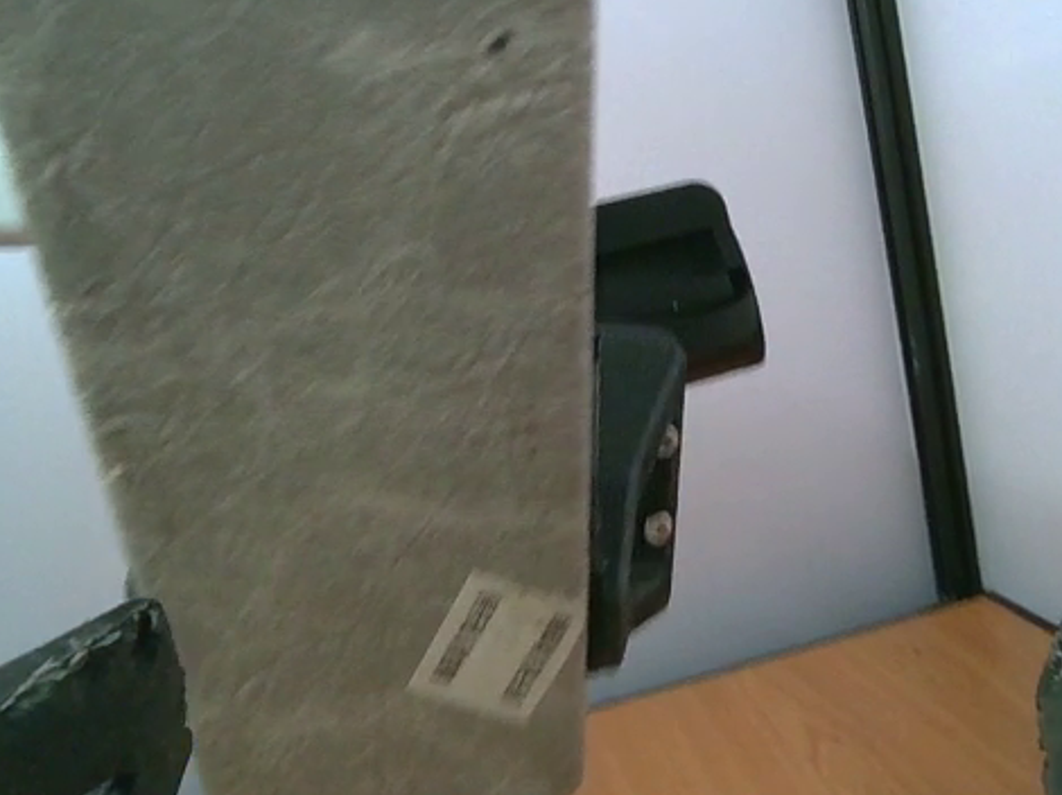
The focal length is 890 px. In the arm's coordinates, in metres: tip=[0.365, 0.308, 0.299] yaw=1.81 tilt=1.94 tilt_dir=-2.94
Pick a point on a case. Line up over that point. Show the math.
Case: pixel (306, 299)
Going straight down, the gripper lands at: (609, 637)
Offset right in the picture ≈ -0.030 m
Offset up in the picture ≈ 0.005 m
Picture right, in the arm's axes = (cos(yaw), sin(yaw)) = (cos(1.81), sin(1.81)) = (-0.237, 0.972)
Picture up, in the arm's axes = (-sin(yaw), cos(yaw)) = (-0.972, -0.237)
Move = offset right · picture right + offset up · picture up = -0.030 · (-0.237, 0.972) + 0.005 · (-0.972, -0.237) = (0.002, -0.030) m
New position = tip + move = (0.365, 0.308) + (0.002, -0.030) = (0.367, 0.278) m
Distance to move = √(0.002² + (-0.030)²) = 0.030 m
Lined up before moving (within 0.02 m)? 0.030 ≥ 0.02, so no
